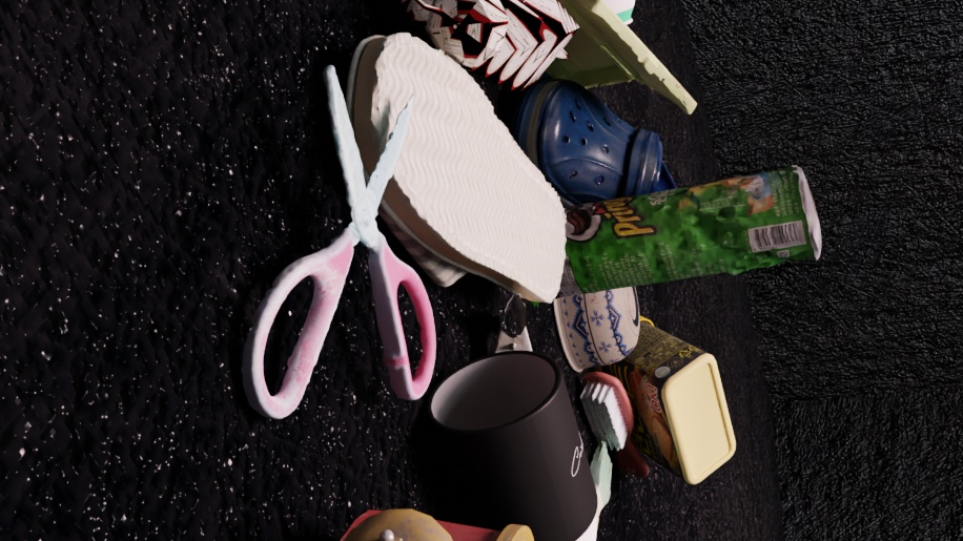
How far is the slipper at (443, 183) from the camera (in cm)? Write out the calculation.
Edge pixels: (361, 40), (550, 302)
Physical span across the view: about 19.4 cm
Span in pixels = sqrt((550 - 361)^2 + (302 - 40)^2) = 323 px
Focal length: about 960 px
Distance from the camera = focal length * physical span / span in pixels = 960 * 19.4 / 323 = 57.7 cm
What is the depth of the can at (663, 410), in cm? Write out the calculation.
Edge pixels: (603, 366), (728, 461)
Physical span across the view: about 15.0 cm
Span in pixels = sqrt((728 - 603)^2 + (461 - 366)^2) = 157 px
Distance from the camera = focal length * physical span / span in pixels = 960 * 15.0 / 157 = 91.7 cm
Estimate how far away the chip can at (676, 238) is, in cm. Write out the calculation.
Edge pixels: (566, 255), (816, 211)
Physical span across the view: about 19.1 cm
Span in pixels = sqrt((816 - 566)^2 + (255 - 211)^2) = 254 px
Distance from the camera = focal length * physical span / span in pixels = 960 * 19.1 / 254 = 72.2 cm
